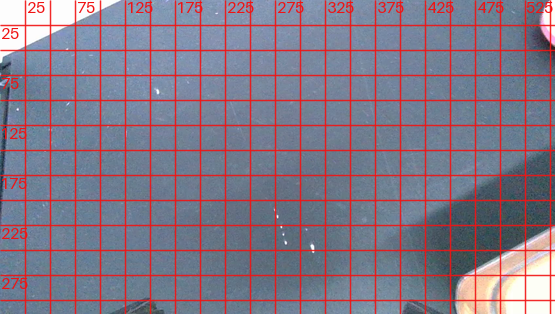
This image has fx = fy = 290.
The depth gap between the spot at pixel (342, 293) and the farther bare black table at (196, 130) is 80 mm.
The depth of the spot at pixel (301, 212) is 223 mm.
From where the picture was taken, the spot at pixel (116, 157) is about 284 mm away.
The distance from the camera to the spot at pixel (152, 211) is 252 mm.
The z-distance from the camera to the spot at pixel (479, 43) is 245 mm.
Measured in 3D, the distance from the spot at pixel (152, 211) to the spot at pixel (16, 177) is 182 mm.
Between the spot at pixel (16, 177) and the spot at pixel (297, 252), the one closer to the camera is the spot at pixel (297, 252).
